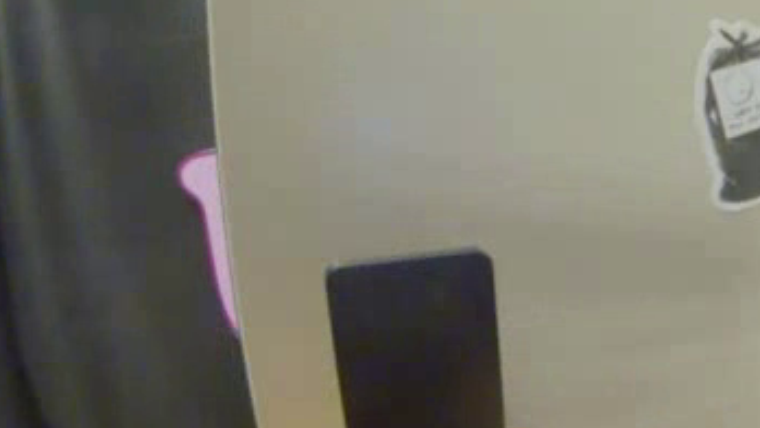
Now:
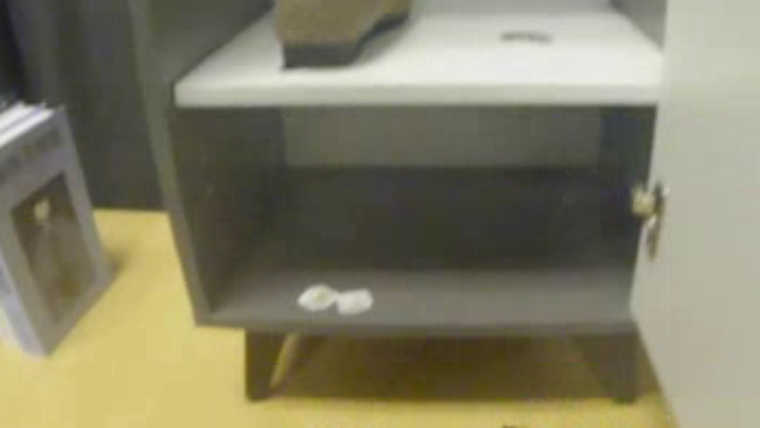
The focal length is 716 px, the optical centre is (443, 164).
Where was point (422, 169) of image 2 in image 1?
out of view
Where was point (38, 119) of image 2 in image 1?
out of view
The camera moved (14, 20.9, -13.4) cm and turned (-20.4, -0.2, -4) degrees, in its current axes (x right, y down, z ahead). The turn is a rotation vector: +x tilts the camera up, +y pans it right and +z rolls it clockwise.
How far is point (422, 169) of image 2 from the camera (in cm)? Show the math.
Same point in image 1: out of view, so can't triangulate
Depth by eye ≈ 78.6 cm
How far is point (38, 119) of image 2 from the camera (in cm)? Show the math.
Same point in image 1: out of view, so can't triangulate
Depth by eye ≈ 65.4 cm
